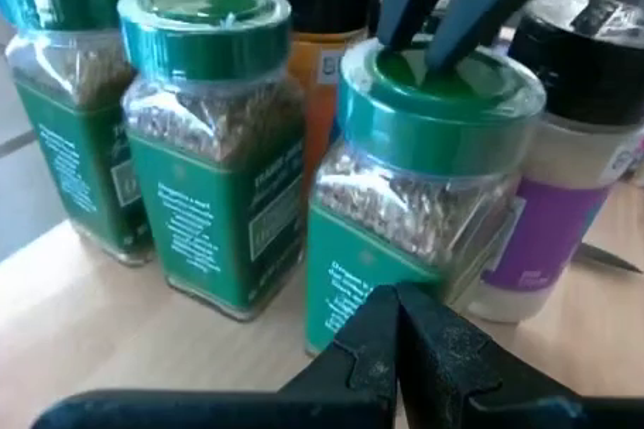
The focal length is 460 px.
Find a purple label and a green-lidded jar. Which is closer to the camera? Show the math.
Purple label: pixel (557, 210), depth ≈ 14.2 cm
Green-lidded jar: pixel (213, 102), depth ≈ 11.6 cm
Comparison: 11.6 < 14.2
Closer: green-lidded jar
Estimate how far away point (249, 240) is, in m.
0.144
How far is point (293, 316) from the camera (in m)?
0.175
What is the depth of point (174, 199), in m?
0.140
